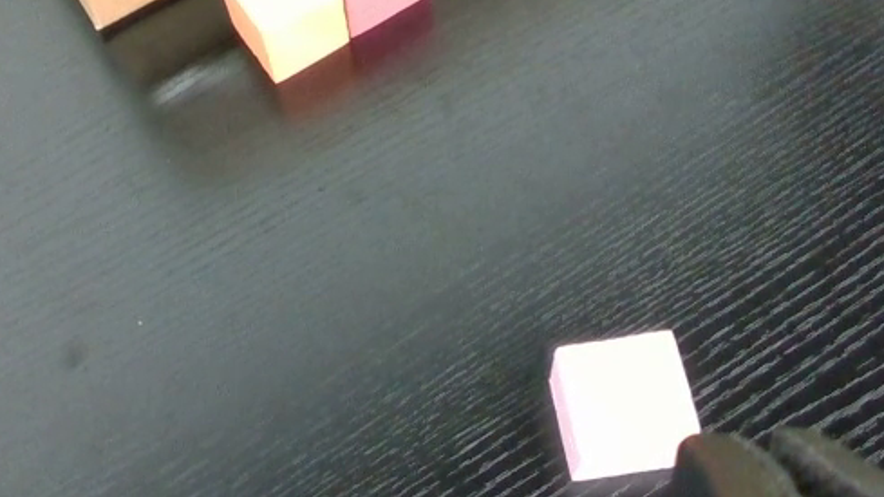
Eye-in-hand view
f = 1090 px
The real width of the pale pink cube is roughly 0.048m.
